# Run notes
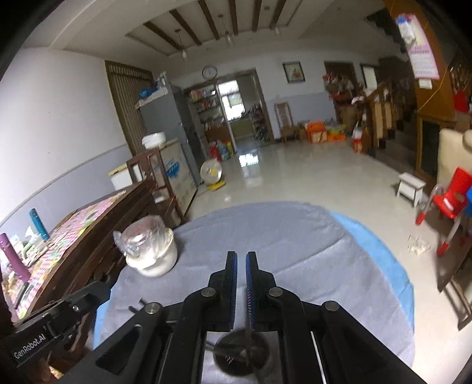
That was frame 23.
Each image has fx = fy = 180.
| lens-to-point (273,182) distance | 2.31m |
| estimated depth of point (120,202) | 0.67m |
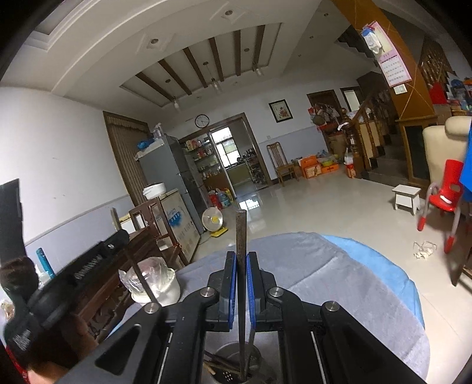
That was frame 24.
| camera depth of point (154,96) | 2.66m |
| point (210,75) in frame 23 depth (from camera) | 3.30m |
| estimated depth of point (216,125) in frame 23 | 4.01m |
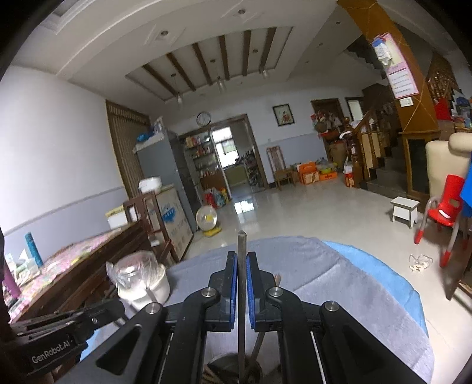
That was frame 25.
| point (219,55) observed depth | 2.16m |
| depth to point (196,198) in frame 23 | 2.49m |
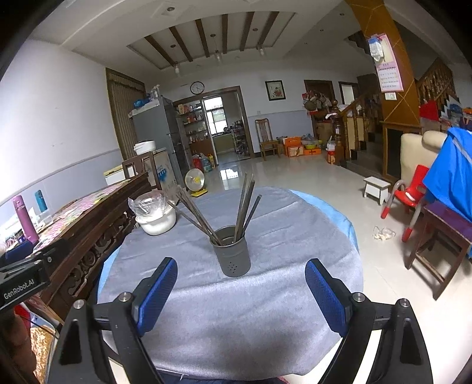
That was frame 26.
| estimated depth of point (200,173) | 2.73m |
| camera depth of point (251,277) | 0.40m |
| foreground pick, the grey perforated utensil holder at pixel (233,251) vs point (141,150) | the grey perforated utensil holder at pixel (233,251) |
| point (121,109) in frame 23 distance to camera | 1.89m |
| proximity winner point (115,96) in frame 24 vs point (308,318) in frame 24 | point (308,318) in frame 24 |
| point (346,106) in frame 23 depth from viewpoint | 3.29m |
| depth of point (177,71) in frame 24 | 2.25m |
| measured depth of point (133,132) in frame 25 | 2.59m |
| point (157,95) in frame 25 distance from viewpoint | 2.78m |
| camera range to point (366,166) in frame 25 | 2.34m |
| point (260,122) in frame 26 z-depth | 4.17m |
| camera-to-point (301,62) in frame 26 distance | 3.45m |
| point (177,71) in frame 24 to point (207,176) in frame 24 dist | 2.61m |
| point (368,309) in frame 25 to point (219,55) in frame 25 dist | 3.36m |
